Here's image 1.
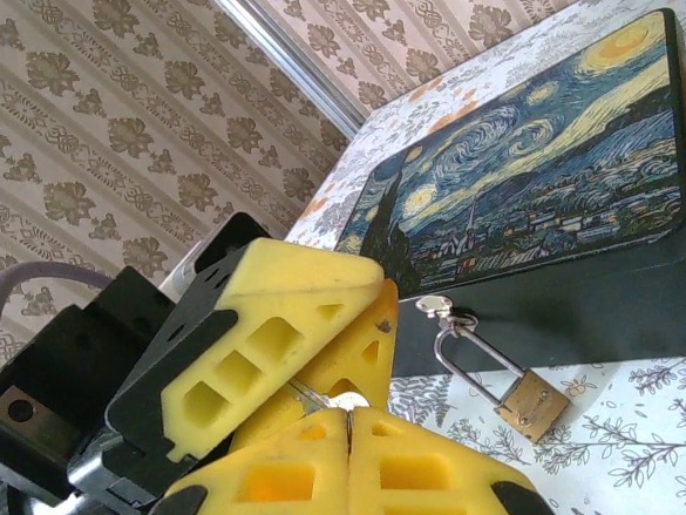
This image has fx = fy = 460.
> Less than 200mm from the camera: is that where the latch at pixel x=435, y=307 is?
no
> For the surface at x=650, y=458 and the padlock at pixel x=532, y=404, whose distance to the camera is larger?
I'd go with the padlock at pixel x=532, y=404.
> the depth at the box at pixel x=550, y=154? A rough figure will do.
That's 243mm.
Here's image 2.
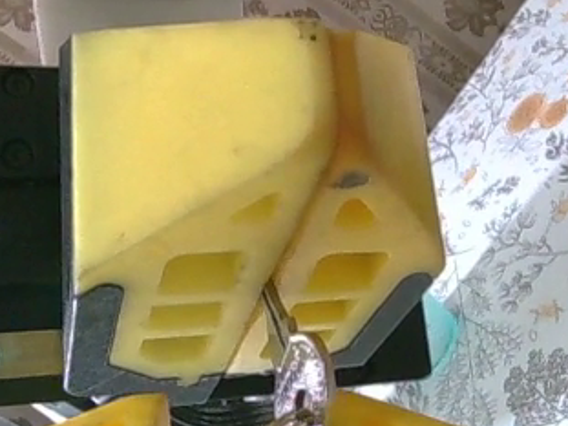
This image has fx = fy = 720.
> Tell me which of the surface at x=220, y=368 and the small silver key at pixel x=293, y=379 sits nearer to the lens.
It looks like the small silver key at pixel x=293, y=379 is nearer.
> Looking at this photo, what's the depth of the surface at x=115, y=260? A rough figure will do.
The depth is 80mm.
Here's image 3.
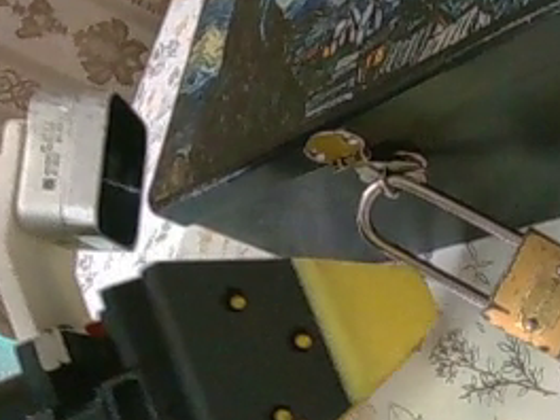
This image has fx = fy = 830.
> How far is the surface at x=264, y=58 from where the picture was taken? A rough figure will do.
It's 284mm away.
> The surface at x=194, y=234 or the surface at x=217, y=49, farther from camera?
the surface at x=194, y=234
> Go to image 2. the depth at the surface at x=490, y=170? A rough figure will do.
Its depth is about 584mm.
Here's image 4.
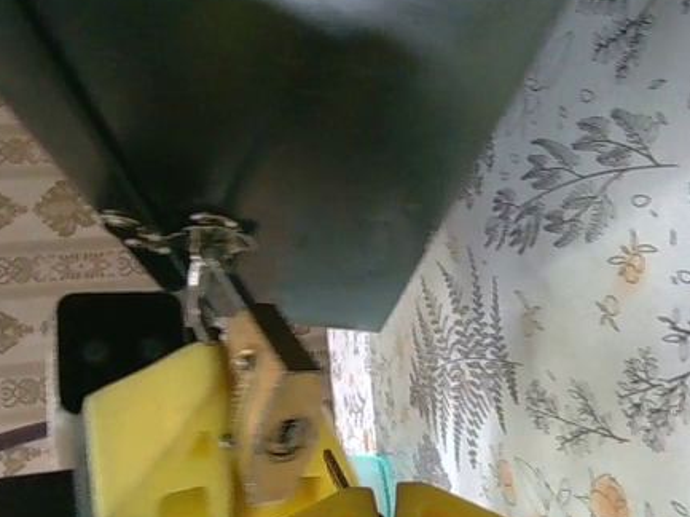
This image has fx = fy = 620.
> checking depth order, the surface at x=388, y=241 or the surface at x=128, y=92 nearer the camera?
Looks like the surface at x=128, y=92.
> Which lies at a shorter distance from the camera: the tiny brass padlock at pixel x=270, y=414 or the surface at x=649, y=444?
That would be the tiny brass padlock at pixel x=270, y=414.
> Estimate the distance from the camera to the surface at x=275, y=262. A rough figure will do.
I'd estimate 174mm.
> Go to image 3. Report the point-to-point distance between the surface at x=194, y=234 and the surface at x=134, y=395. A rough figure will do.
That's roughly 322mm.
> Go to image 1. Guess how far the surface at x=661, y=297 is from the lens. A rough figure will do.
Close to 189mm.
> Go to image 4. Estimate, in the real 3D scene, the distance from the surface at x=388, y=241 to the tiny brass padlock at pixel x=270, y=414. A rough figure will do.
About 67mm apart.
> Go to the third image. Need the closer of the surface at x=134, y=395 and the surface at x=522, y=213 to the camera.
It looks like the surface at x=134, y=395 is nearer.
